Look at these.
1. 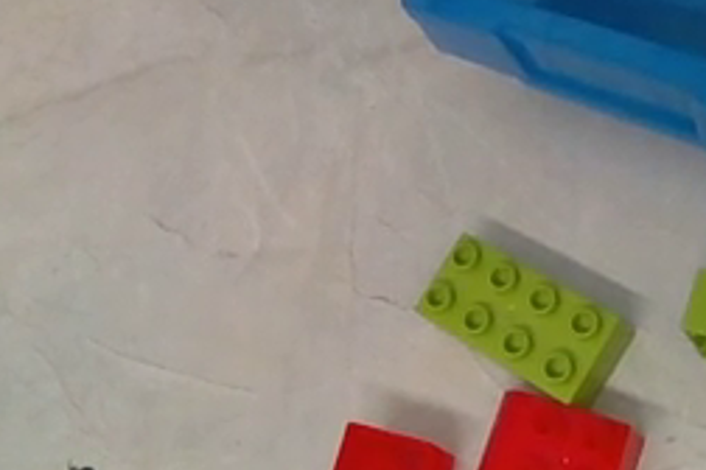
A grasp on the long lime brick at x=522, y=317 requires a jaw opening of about 3.2 centimetres.
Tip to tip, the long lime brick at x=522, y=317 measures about 6.5 centimetres.
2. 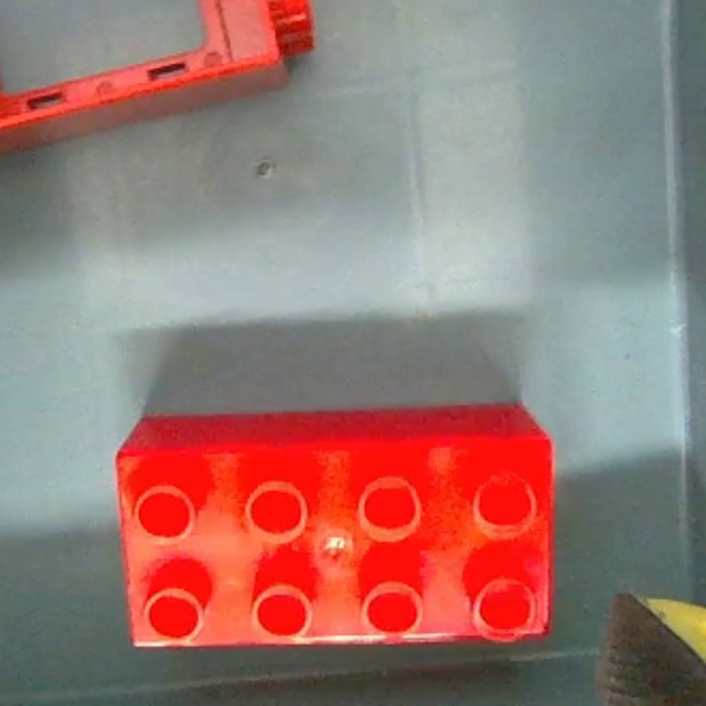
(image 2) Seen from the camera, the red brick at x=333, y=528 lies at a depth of 12.0 centimetres.
